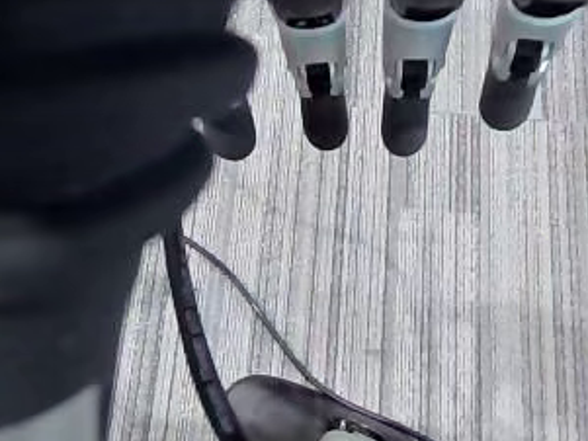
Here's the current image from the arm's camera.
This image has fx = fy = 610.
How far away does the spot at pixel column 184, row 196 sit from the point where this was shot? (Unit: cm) ~6.8 centimetres.
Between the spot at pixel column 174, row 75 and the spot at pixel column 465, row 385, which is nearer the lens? The spot at pixel column 174, row 75.
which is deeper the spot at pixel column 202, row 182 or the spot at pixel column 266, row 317 The spot at pixel column 266, row 317.
